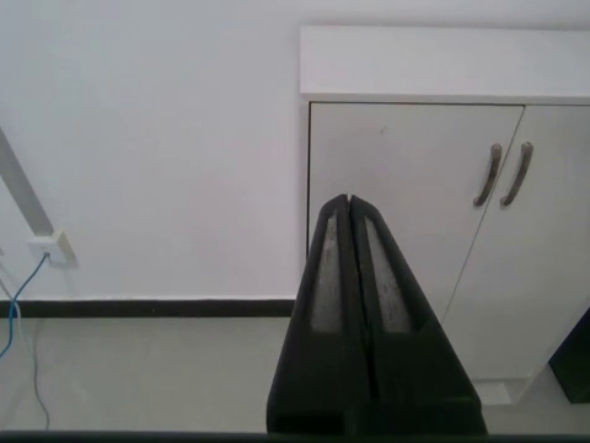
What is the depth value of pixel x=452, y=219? Close to 45.7 cm.
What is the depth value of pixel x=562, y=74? Close to 39.7 cm.
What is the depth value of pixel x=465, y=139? Close to 38.8 cm.
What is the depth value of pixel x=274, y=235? Close to 78.7 cm.
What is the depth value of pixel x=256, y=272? Close to 85.7 cm.
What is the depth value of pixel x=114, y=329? Close to 92.5 cm.
